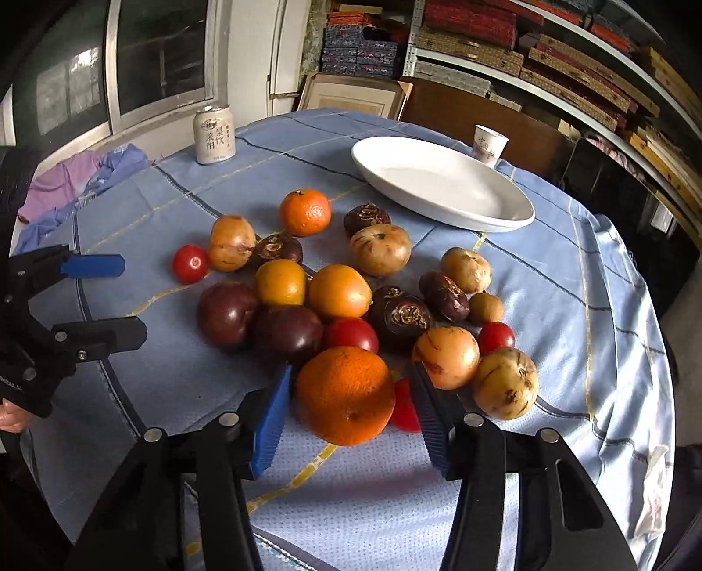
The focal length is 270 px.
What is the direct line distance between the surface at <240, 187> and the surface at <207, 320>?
0.224 metres
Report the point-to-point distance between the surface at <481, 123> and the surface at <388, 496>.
1.431 metres
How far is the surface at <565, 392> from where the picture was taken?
0.156 metres
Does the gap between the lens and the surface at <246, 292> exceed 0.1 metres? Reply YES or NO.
YES
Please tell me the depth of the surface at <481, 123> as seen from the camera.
0.996 metres
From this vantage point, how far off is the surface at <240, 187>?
0.290 metres
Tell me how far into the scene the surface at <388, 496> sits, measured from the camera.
0.101 metres
